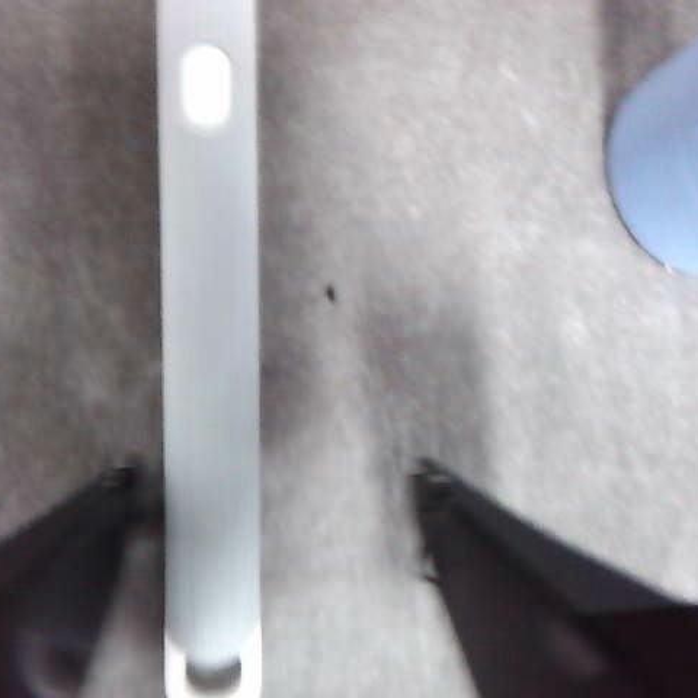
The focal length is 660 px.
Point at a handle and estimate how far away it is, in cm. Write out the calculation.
Position in the image: (208, 351)
Opposite edges: (162, 349), (260, 348)
Span in pixels = sqrt((260 - 162)^2 + (349 - 348)^2) = 98 px
Actual span ≈ 1.9 cm
Depth = focal length * actual span / span in pixels = 660 * 1.9 / 98 = 12.8 cm
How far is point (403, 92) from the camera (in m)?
0.163
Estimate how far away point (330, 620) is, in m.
0.145
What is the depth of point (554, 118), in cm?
17.4
